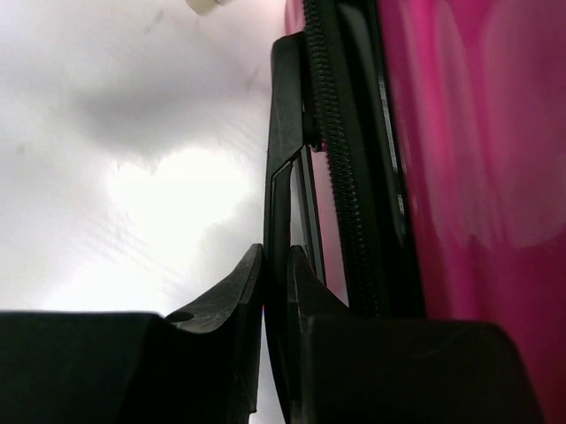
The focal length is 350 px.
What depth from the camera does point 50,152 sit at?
0.187 metres

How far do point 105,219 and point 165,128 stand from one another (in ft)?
0.199

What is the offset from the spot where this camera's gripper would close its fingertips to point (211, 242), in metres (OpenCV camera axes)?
(-0.039, 0.000, 0.050)

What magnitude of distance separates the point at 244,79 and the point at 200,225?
3.54 inches

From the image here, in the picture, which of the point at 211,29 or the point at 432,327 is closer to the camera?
the point at 432,327

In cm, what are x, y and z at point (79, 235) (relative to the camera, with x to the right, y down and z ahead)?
(-11.6, 1.4, 18.8)

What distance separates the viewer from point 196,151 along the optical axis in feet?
0.653

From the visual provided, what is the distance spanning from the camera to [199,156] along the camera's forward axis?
199mm

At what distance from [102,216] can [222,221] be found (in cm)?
6.5

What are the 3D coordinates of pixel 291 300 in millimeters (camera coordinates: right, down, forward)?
(0, 24, 90)

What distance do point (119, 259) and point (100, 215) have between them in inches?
1.05

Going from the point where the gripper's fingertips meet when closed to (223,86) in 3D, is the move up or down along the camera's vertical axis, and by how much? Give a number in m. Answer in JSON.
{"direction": "up", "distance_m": 0.091}

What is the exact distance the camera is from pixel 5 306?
18.1 cm

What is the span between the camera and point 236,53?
204 millimetres

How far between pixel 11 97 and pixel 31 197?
0.055 meters

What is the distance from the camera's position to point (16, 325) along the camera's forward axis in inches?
1.31

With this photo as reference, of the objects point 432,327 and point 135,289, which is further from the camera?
point 135,289

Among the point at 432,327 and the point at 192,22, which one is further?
the point at 192,22

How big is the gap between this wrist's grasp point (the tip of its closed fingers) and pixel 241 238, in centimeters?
5.7

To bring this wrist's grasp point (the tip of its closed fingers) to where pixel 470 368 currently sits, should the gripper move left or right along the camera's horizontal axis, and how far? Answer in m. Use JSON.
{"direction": "right", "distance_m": 0.022}

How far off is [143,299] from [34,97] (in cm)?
12.5

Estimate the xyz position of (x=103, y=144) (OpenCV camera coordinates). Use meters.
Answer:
(-0.104, -0.036, 0.191)

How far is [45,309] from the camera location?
0.605ft

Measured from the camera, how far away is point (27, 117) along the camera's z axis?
18.5cm

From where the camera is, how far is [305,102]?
5.28 inches
